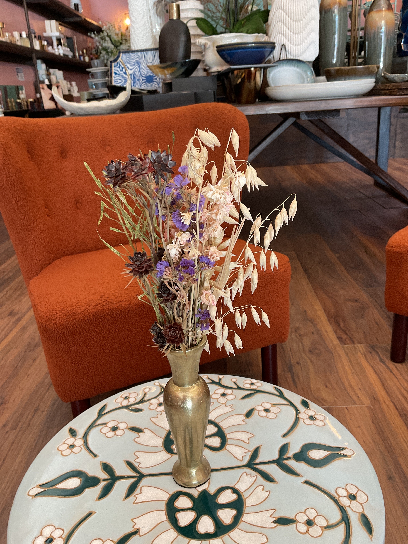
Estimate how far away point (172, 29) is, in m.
2.04
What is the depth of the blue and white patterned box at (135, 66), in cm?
235.2
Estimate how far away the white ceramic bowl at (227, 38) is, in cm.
223.0
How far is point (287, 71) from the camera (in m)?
2.13
